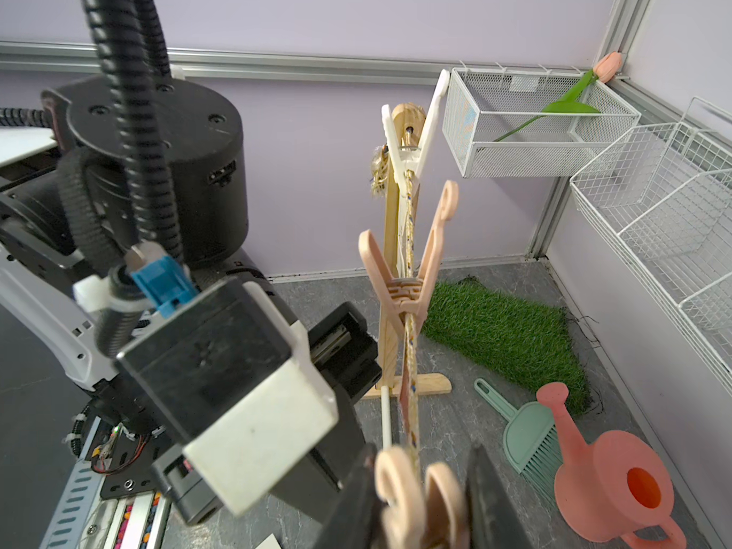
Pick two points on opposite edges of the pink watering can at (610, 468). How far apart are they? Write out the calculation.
Physical size: about 13.3 cm
Edge pixels: (555, 483), (658, 457)
Size in pixels = sqrt((658 - 555)^2 + (483 - 457)^2) = 106 px
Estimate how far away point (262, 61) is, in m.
0.532
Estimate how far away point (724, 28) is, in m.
0.468
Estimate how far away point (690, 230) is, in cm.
51.5
